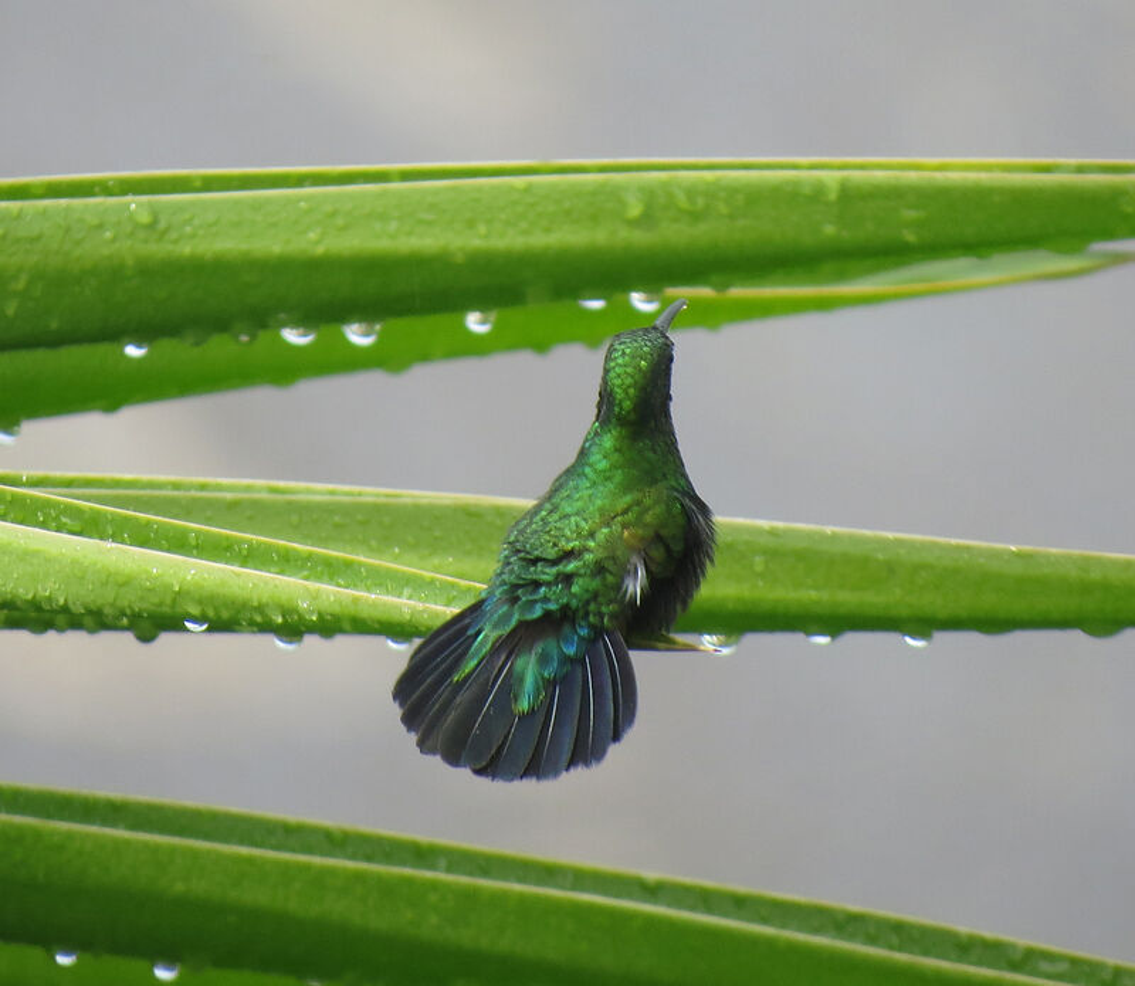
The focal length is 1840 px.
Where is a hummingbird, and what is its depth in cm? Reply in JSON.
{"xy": [573, 590], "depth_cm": 36.9}
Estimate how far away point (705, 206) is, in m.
0.28
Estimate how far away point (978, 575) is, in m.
0.29
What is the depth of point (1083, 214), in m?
0.27
